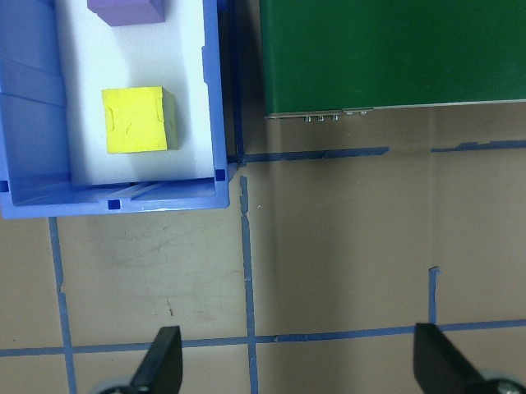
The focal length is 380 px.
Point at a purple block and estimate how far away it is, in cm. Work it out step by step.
Position in the image: (117, 12)
Endpoints: (96, 13), (163, 13)
Apparent span = 163 - 96 = 67 px
Actual span ≈ 6.9 cm
Distance from the camera = focal length * actual span / apparent span = 380 * 6.9 / 67 = 39.1 cm
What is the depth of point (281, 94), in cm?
38.9
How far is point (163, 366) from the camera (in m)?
0.12
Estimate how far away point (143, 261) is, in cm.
48.7
